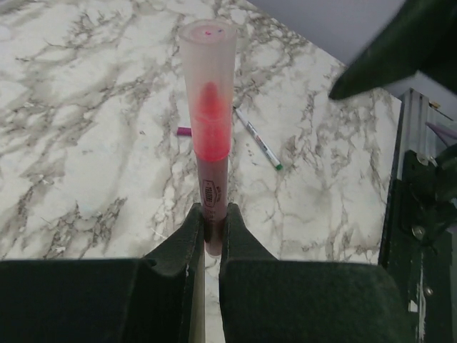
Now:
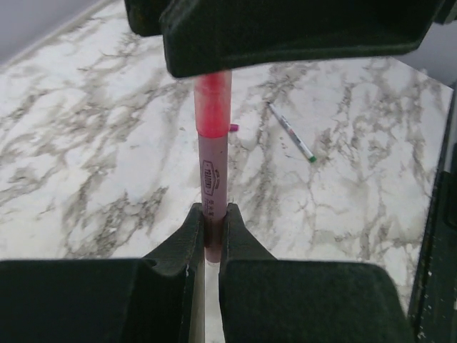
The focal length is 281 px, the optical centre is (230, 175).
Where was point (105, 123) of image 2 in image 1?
[51, 124]
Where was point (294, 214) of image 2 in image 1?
[262, 224]
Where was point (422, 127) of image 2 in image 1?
[377, 136]
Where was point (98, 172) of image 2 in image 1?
[43, 181]
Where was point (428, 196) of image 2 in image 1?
[384, 203]
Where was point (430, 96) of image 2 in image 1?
[383, 107]
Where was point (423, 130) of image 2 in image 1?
[378, 139]
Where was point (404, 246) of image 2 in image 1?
[365, 252]
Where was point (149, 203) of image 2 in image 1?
[105, 216]
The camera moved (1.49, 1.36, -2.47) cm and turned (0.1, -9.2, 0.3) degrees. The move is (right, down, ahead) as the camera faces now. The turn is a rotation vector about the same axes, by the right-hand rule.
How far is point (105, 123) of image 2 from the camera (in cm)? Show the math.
Same point in image 1: (51, 124)
Lens distortion: small
With the camera's turn undone = (51, 124) rotated by (-0.1, 9.2, -0.3) degrees = (109, 129)
Disparity in y = 129 − 123 = 6 px, too small to triangulate
Estimated depth ≈ 43.1 cm
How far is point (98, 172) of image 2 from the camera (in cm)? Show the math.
Same point in image 1: (43, 181)
Lens distortion: small
With the camera's turn undone = (43, 181) rotated by (-0.1, 9.2, -0.3) degrees = (102, 182)
Disparity in y = 182 − 172 = 10 px
Pixels from centre = 182 − 175 = 7 px
Depth = (focal length × move down − pixels from centre × move ahead) ÷ disparity = (281 × 1.36 − 7 × (-2.47)) ÷ 10 = (382.16 − (-17.29)) ÷ 10 = 399.45 ÷ 10 = 39.9 cm
